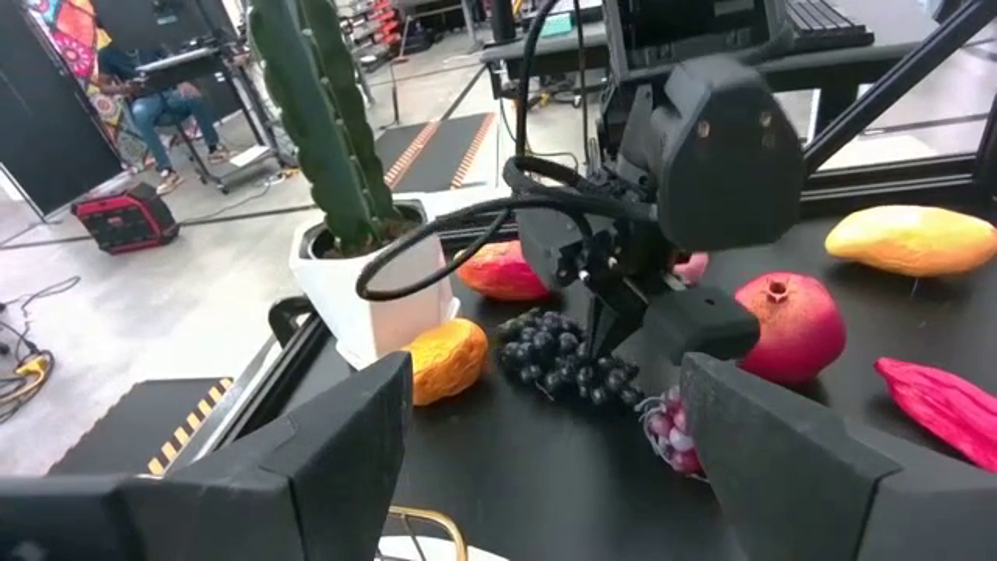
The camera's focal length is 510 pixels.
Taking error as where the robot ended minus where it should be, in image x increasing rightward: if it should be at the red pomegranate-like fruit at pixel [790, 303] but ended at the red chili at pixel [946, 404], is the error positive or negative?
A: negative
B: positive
B
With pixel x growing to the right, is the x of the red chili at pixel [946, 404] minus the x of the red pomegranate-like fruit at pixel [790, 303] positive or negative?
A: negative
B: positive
B
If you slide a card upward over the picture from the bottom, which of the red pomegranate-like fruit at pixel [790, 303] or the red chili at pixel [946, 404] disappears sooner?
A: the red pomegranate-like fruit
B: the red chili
B
